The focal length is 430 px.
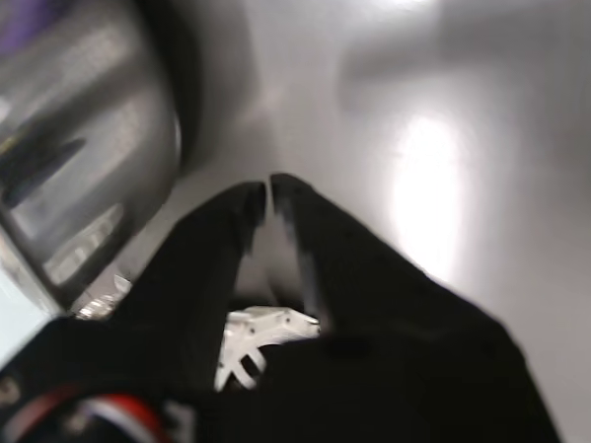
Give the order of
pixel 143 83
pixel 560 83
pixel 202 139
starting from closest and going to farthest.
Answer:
pixel 560 83, pixel 143 83, pixel 202 139

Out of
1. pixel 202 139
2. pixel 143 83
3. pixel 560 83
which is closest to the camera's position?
pixel 560 83

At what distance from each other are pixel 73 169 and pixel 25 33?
0.172 feet

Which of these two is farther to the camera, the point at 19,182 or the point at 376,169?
the point at 376,169

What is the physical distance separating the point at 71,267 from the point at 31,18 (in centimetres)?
9.3

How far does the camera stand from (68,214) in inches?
5.08

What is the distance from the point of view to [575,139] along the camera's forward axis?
0.102m

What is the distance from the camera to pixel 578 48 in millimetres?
84

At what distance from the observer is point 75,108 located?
0.122m

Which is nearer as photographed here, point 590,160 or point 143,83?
point 590,160

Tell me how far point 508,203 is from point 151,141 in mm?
137

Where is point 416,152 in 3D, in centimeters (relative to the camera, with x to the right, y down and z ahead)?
(4.2, -2.4, 14.1)

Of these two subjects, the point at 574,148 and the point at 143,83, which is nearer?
the point at 574,148

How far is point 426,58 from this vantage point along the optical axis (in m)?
0.116

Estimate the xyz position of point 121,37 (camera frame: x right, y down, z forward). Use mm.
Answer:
(-63, -67, 132)

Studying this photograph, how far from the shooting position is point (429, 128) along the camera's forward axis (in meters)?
0.132

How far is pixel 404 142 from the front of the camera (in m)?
0.141

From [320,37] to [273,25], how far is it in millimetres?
18

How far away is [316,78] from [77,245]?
0.105 metres

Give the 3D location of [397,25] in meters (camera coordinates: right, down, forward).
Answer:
(0.030, -0.059, 0.113)

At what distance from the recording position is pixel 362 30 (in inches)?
4.73

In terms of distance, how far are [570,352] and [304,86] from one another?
166 millimetres

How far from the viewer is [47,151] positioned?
11.5 cm
